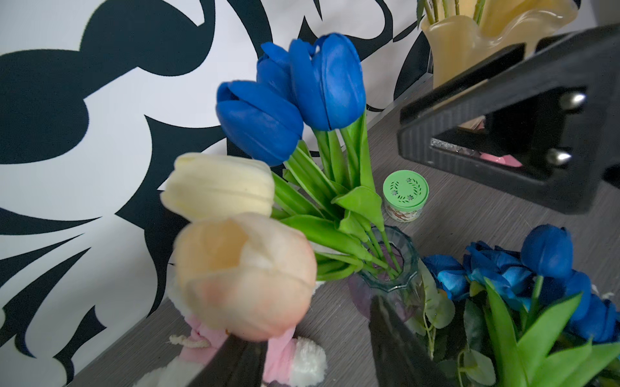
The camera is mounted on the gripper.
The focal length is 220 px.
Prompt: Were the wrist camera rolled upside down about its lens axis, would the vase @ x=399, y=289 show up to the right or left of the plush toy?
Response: Left

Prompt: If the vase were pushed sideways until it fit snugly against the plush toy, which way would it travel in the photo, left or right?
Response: Left

